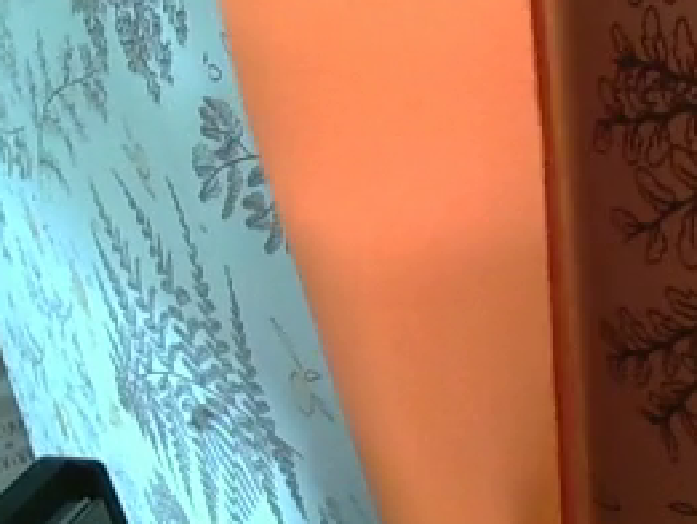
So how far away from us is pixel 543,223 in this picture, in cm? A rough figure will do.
9 centimeters.
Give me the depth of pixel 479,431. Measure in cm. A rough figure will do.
11 centimeters.
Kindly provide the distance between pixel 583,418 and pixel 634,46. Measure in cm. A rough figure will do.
4 centimeters.
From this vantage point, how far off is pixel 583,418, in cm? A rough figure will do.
10 centimeters.
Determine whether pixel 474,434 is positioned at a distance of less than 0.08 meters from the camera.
No.
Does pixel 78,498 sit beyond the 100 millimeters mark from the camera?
Yes.
